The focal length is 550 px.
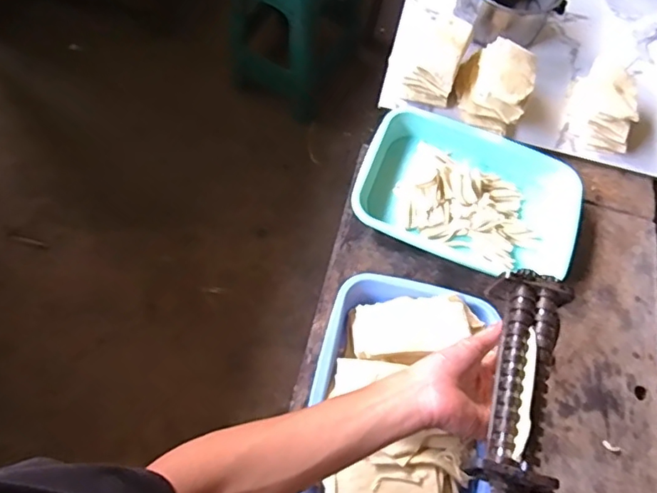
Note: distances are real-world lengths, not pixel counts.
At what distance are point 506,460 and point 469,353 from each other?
0.096 meters

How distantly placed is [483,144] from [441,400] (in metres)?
0.540

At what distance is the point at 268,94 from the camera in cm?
192.8

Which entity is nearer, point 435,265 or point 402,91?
point 435,265

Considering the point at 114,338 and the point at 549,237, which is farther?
the point at 114,338

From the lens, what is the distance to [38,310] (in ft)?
5.016

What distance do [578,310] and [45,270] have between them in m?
1.429

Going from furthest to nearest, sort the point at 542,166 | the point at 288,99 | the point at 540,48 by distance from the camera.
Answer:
the point at 288,99
the point at 540,48
the point at 542,166

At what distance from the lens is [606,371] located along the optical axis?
0.741 m

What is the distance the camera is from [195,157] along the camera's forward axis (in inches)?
74.71

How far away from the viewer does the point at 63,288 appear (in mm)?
1582

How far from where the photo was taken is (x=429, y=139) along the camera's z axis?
0.879m

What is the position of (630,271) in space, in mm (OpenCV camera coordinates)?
(450, 38, 818)

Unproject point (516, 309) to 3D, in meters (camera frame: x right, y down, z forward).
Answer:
(0.171, 0.057, 0.499)

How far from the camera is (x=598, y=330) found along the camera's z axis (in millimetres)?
770

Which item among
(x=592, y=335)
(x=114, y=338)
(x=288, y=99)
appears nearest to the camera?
(x=592, y=335)

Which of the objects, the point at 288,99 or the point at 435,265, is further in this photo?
the point at 288,99

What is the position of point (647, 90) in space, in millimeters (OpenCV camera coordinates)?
(550, -270, 950)

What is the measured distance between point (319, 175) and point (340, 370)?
1.253 m

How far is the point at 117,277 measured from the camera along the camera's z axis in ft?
5.293

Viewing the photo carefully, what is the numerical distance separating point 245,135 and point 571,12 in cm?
116.3

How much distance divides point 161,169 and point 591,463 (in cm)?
157.4

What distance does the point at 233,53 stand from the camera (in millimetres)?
1928
